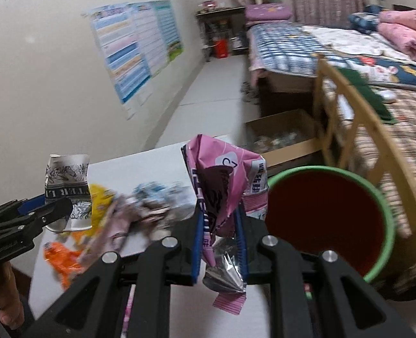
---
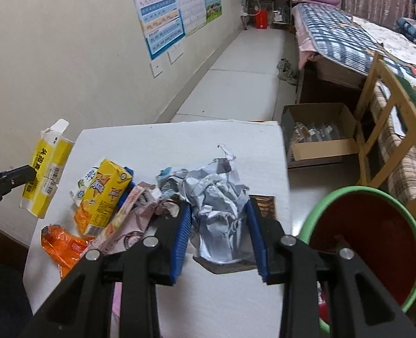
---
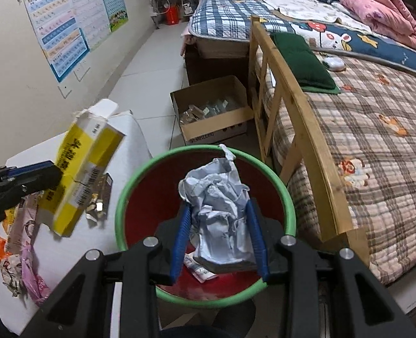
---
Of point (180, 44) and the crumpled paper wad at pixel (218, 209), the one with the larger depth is point (180, 44).
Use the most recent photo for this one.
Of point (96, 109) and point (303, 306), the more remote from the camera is point (96, 109).
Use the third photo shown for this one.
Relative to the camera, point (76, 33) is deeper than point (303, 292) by 767 millimetres.
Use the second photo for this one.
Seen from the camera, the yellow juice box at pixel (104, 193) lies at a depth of 284 millimetres.
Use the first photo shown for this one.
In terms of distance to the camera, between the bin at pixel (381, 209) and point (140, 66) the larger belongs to point (140, 66).
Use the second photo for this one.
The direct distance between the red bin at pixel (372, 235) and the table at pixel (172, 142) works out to 467 millimetres.
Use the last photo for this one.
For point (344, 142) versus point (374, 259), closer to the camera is point (374, 259).
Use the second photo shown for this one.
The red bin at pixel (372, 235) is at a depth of 281 millimetres.
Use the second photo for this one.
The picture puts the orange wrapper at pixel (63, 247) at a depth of 254 millimetres.
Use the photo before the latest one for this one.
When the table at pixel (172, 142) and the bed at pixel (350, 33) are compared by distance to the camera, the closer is the table.
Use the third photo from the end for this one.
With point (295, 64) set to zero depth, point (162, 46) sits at 675 millimetres.
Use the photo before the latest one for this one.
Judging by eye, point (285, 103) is 1114 millimetres from the camera.
